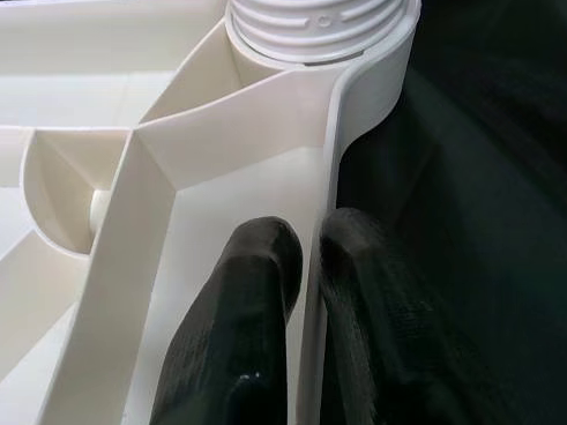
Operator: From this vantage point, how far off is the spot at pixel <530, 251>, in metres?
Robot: The camera is 0.150 metres from the spot at pixel <530, 251>.
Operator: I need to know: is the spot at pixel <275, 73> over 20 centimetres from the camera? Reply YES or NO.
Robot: NO.
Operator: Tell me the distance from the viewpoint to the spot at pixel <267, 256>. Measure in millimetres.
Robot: 79 millimetres, roughly.
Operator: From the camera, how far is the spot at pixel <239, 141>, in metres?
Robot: It's about 0.168 metres away.
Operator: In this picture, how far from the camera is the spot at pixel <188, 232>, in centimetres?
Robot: About 17.0 centimetres.
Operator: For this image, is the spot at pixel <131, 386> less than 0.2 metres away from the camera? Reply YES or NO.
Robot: YES.
